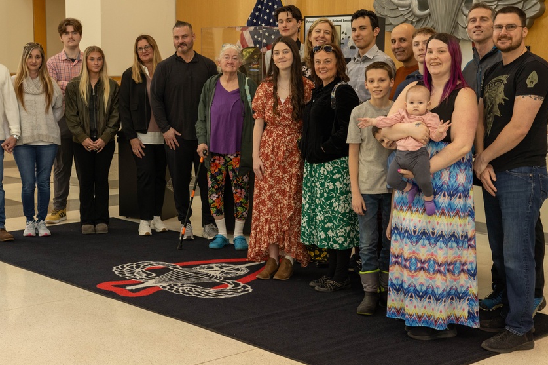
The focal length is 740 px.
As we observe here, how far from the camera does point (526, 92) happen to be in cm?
366

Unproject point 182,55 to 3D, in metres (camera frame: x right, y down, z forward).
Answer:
(-0.78, -1.08, 6.30)

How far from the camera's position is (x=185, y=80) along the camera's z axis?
20.5 ft

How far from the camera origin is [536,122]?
12.4 feet

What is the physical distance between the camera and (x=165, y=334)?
3.96 m

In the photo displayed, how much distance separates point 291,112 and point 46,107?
7.73 ft

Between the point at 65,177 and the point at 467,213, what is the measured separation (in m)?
4.54

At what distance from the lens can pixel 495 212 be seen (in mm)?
4061

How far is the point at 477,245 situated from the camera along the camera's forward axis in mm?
6185

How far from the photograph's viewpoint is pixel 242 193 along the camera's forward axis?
600 centimetres

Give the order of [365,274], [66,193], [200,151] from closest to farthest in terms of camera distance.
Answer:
[365,274] < [200,151] < [66,193]

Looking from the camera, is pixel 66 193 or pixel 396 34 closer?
pixel 396 34

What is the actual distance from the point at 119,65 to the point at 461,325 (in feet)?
23.3

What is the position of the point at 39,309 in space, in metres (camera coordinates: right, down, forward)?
(-1.39, 0.75, 4.38)

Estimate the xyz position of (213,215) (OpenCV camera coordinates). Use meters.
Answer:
(-0.51, 0.28, 6.23)

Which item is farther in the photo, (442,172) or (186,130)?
(186,130)

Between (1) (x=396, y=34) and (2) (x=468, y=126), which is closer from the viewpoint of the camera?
(2) (x=468, y=126)

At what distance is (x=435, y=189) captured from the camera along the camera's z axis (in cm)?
379

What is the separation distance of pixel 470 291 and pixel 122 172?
442 centimetres

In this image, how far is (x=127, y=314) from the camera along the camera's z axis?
14.1 feet

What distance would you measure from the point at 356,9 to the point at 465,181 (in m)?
4.68

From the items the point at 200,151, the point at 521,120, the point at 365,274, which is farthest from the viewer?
the point at 200,151

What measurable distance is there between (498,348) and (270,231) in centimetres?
181
